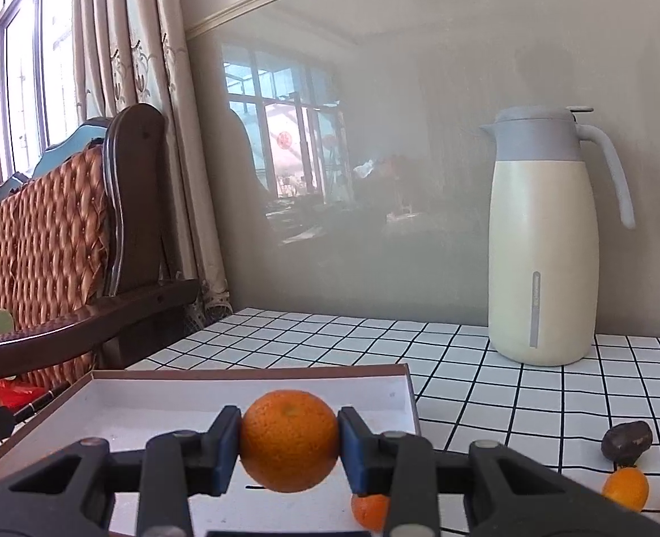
Tell me if the dimpled orange located at (290, 440) is beyond 0.08 metres from the camera. Answer yes or no.
Yes
I'd like the distance from the camera to the cream jug located at (544, 249). A rough figure will do.
About 0.38 metres.
Which sits closer to the camera, the point at (509, 224) or the point at (0, 30), in this frame?
That's the point at (509, 224).
How much distance separates the camera from the point at (584, 123)? A rough figure will do.
Around 0.44 metres.
